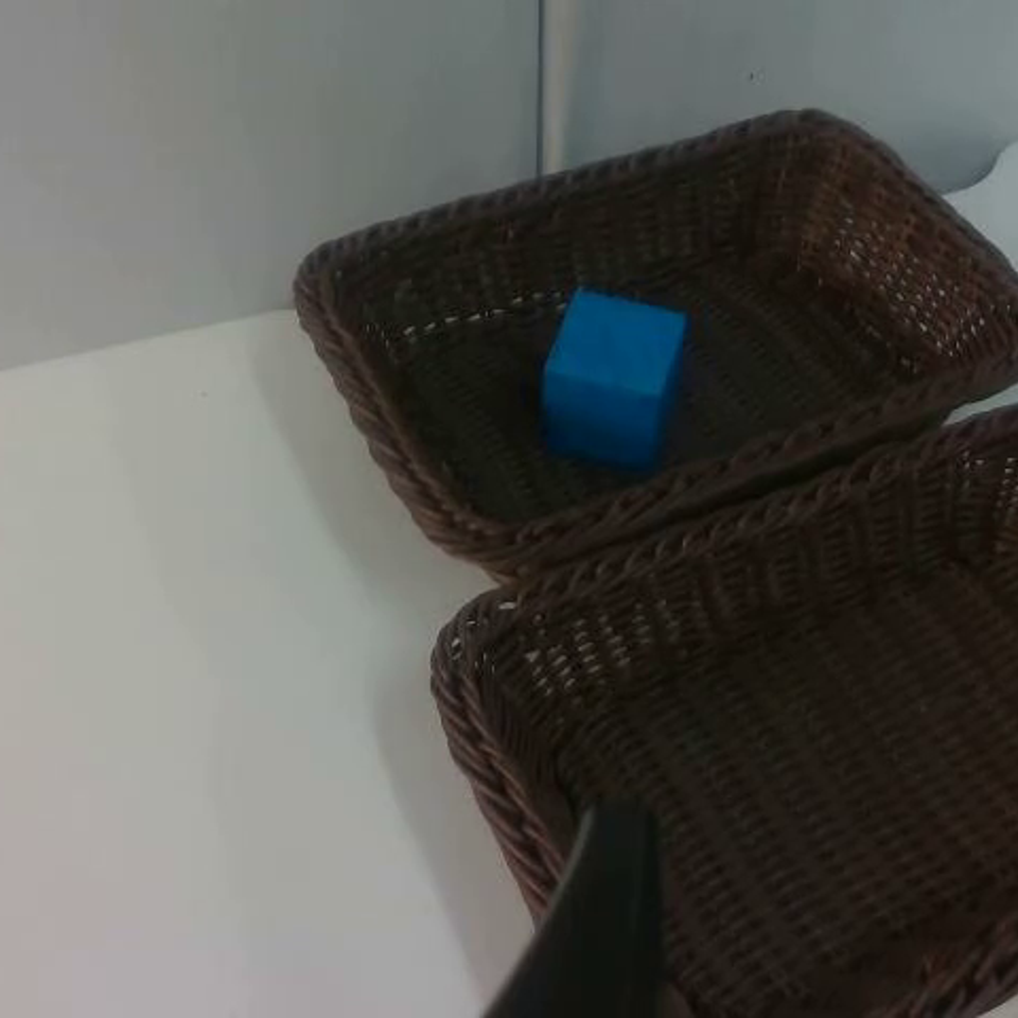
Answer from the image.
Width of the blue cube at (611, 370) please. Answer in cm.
5.3 centimeters.
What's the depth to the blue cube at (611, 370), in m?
0.527 meters.
